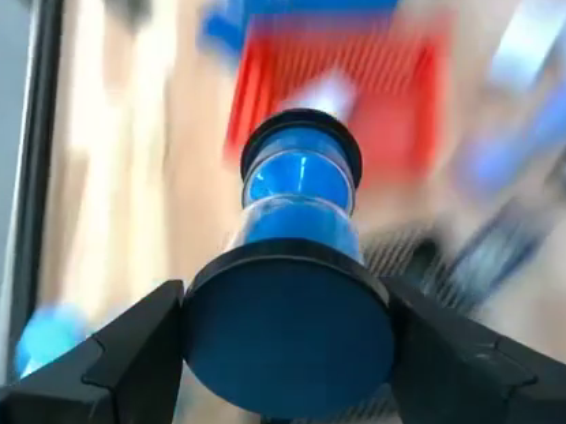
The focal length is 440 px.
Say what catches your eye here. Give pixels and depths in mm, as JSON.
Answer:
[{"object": "blue cap", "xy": [289, 316], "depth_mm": 86}]

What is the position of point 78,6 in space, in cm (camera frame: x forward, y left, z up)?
(48.2, 23.2, 23.4)

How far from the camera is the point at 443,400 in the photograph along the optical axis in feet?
0.253

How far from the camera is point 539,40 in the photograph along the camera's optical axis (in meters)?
0.371

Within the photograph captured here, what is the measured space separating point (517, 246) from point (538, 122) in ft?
0.317

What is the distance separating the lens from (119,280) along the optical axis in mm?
382

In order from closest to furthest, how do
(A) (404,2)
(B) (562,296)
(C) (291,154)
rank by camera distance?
(C) (291,154)
(B) (562,296)
(A) (404,2)

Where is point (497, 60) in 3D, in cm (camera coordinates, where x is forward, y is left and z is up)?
(37.7, -17.3, 12.3)

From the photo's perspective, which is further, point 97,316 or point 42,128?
point 42,128

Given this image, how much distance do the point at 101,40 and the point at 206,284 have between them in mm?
465

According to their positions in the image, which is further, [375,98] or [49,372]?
[375,98]

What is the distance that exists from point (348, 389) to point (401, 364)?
0.039 ft

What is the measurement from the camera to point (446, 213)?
1.143 ft

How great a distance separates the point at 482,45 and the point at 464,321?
1.189 ft

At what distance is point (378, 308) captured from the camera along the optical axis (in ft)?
0.277

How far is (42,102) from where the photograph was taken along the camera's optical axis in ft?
1.435

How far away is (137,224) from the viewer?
39.4 cm

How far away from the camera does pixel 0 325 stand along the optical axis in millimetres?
379
